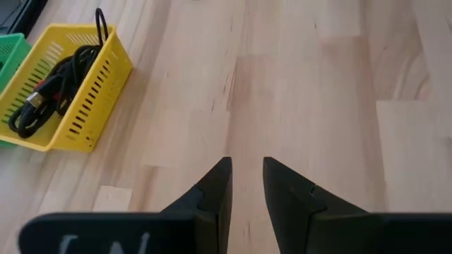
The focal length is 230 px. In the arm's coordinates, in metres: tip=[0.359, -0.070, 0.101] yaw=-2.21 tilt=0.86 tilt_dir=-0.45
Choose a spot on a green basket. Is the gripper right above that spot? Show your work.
Green basket: at (15, 46)
Going straight down, the gripper lands at: (265, 205)
Gap right in the image ≈ -0.319 m
Gap up in the image ≈ 0.214 m
Image right, in the arm's axes = (cos(yaw), sin(yaw)) = (cos(-2.21), sin(-2.21)) = (-0.597, -0.803)
Image up, in the arm's axes = (-sin(yaw), cos(yaw)) = (0.803, -0.597)
Move = gap right · image right + gap up · image up = -0.319 · (-0.597, -0.803) + 0.214 · (0.803, -0.597) = (0.362, 0.128) m
Target = tip + move = (0.359, -0.070) + (0.362, 0.128) = (0.721, 0.058) m
Distance to move = √(0.362² + 0.128²) = 0.384 m
Lined up (within 0.02 m)? 0.384 ≥ 0.02, so no
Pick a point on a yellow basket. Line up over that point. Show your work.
Yellow basket: at (69, 132)
Going straight down, the gripper lands at: (265, 205)
Gap right in the image ≈ -0.185 m
Gap up in the image ≈ 0.069 m
Image right, in the arm's axes = (cos(yaw), sin(yaw)) = (cos(-2.21), sin(-2.21)) = (-0.597, -0.803)
Image up, in the arm's axes = (-sin(yaw), cos(yaw)) = (0.803, -0.597)
Move = gap right · image right + gap up · image up = -0.185 · (-0.597, -0.803) + 0.069 · (0.803, -0.597) = (0.166, 0.107) m
Target = tip + move = (0.359, -0.070) + (0.166, 0.107) = (0.525, 0.037) m
Distance to move = √(0.166² + 0.107²) = 0.197 m
Already lined up (within 0.02 m)? 0.197 ≥ 0.02, so no
